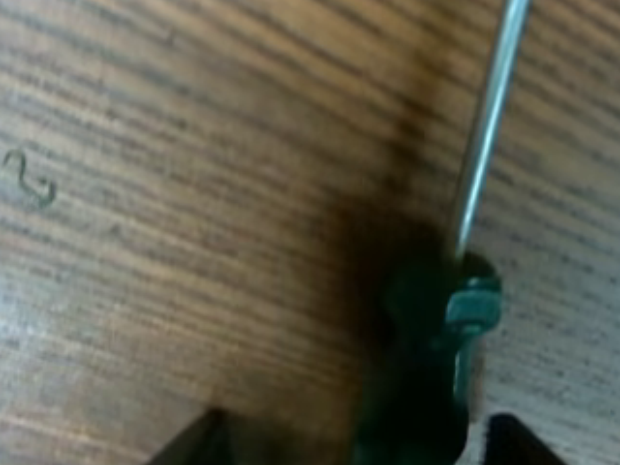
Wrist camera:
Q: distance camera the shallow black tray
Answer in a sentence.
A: The camera can't see the shallow black tray from here.
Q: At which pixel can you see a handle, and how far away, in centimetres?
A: (413, 433), 8.3cm
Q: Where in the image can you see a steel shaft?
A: (502, 64)
